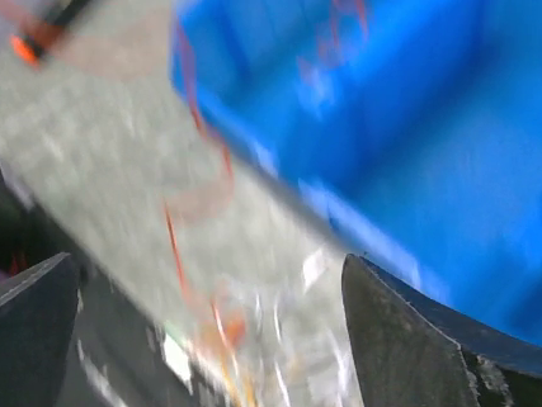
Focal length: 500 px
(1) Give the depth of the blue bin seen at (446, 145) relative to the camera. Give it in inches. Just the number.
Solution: 16.5
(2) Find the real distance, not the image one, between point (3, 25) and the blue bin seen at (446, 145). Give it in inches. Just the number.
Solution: 22.8
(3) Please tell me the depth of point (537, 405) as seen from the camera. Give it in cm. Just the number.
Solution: 5.8
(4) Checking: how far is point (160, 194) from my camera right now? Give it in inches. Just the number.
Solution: 18.3
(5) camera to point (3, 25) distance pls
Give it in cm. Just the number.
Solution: 63.7
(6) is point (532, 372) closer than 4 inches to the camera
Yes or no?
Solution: yes
